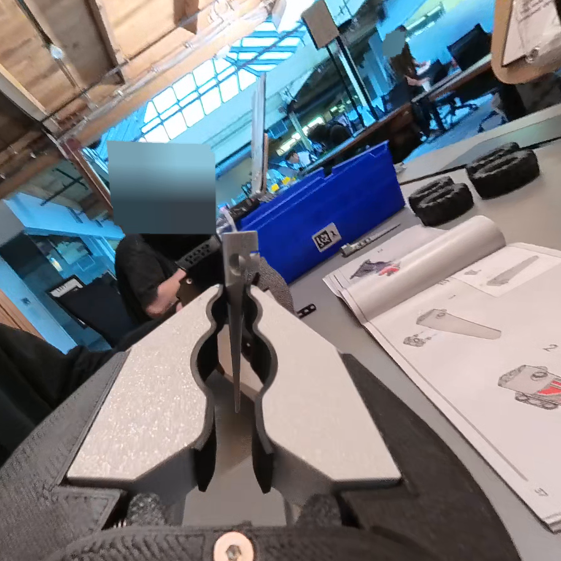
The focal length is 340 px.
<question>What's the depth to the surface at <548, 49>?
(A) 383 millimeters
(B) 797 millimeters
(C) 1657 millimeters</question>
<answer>A</answer>
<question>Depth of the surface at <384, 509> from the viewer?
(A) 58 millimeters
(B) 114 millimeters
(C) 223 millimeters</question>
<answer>A</answer>
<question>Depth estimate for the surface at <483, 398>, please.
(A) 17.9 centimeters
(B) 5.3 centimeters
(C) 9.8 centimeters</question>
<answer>A</answer>
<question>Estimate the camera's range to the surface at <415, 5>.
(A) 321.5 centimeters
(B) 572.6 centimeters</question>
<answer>B</answer>
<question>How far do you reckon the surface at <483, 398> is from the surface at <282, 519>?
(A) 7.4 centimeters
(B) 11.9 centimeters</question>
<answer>B</answer>
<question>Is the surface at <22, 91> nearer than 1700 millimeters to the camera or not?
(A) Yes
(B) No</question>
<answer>B</answer>
